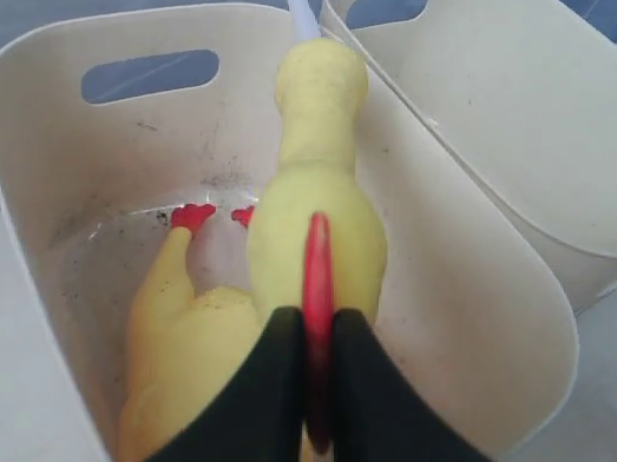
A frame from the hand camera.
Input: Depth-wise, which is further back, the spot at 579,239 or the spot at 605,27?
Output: The spot at 605,27 is deeper.
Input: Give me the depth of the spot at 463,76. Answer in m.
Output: Somewhere near 0.477 m.
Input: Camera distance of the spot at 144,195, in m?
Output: Roughly 0.382 m.
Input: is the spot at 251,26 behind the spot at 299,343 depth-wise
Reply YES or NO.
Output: YES
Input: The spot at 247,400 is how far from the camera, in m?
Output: 0.083 m.
